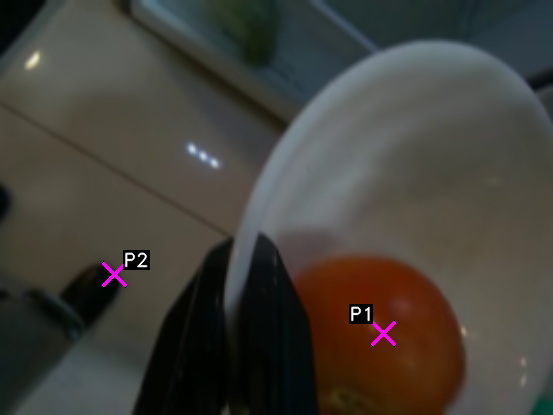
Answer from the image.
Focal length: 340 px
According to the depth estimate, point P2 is 21.5 inches from the camera.
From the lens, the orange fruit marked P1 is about 3.7 inches away.
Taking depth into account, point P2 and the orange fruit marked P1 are 21.4 inches apart.
